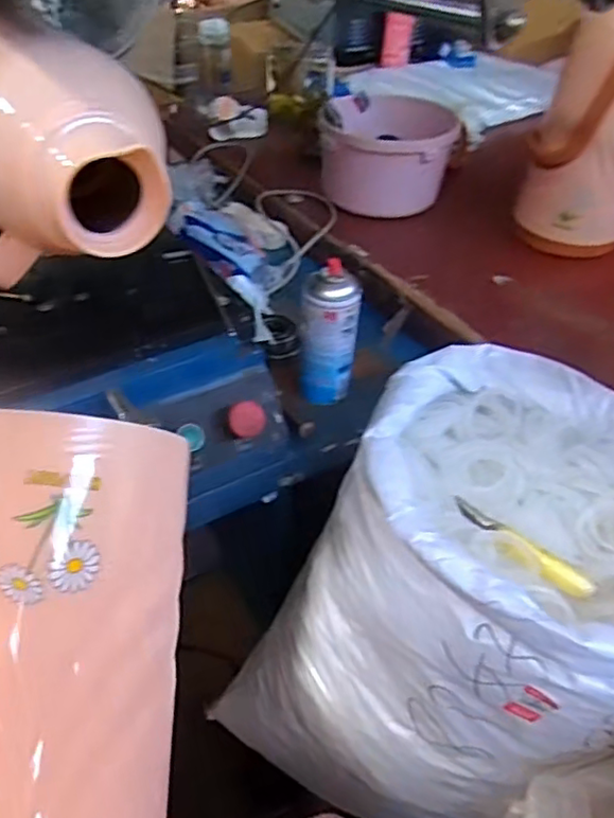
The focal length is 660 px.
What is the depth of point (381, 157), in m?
0.89
